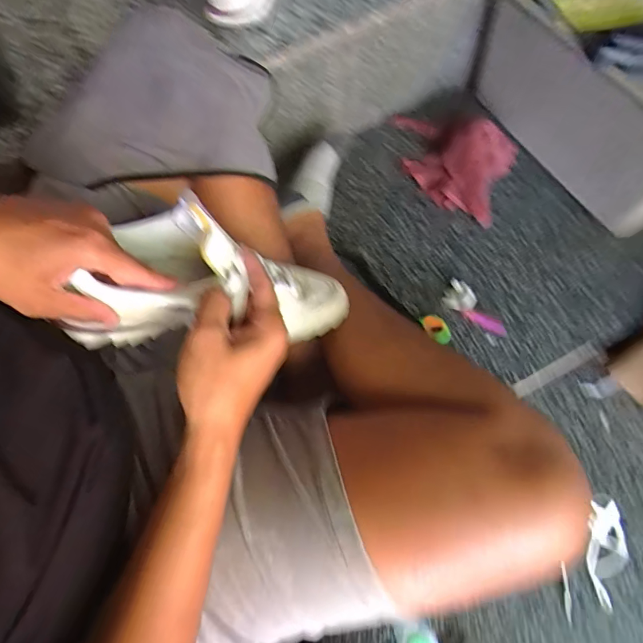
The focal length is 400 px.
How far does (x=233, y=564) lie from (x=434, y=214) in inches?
21.24

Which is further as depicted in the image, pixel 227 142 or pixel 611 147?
pixel 611 147

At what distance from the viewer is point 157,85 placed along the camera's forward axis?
0.427 meters

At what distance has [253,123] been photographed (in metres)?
0.484

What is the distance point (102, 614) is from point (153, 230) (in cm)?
30.3

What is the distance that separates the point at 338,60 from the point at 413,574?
64.0 cm

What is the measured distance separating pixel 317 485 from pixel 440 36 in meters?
0.703

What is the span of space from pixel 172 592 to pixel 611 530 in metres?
0.605

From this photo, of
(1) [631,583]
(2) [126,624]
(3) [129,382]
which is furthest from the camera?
(1) [631,583]

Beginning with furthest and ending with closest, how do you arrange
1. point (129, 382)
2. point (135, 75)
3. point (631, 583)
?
1. point (631, 583)
2. point (135, 75)
3. point (129, 382)

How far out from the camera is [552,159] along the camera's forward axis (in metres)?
0.674

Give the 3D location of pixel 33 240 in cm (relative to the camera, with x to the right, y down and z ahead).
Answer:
(-18.8, -5.3, 26.3)

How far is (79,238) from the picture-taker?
0.888ft

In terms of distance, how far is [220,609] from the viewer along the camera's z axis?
0.311 metres

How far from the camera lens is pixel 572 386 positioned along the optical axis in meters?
0.661

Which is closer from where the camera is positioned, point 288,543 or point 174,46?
point 288,543

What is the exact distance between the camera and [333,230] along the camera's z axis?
630 millimetres

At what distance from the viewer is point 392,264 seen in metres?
0.602

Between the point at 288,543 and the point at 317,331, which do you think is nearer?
the point at 288,543

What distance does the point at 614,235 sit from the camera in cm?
61.6

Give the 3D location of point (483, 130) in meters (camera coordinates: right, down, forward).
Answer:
(0.236, -0.279, 0.588)

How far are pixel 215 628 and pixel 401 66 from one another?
30.57 inches

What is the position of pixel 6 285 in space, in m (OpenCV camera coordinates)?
(-0.211, -0.024, 0.270)
